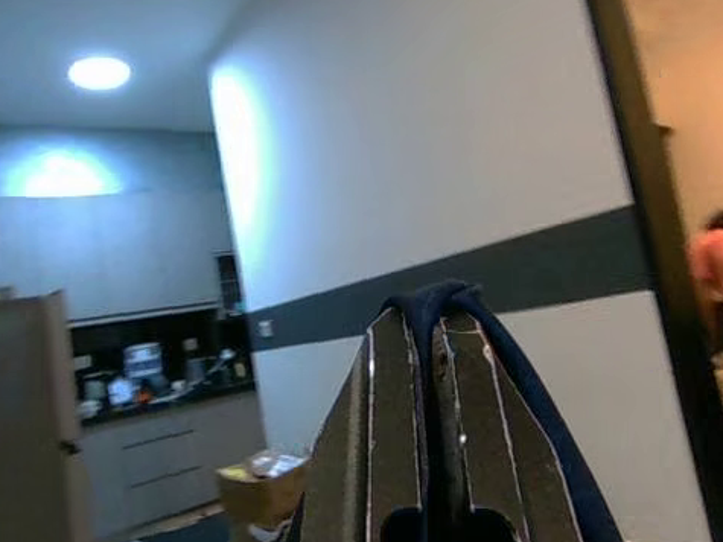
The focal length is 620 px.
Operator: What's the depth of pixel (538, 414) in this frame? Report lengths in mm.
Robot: 82
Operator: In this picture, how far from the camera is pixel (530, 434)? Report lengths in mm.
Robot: 77
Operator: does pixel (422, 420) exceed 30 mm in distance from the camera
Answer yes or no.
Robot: Yes.
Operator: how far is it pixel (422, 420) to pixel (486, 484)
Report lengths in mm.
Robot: 11
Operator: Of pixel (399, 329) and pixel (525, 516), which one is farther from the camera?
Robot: pixel (399, 329)
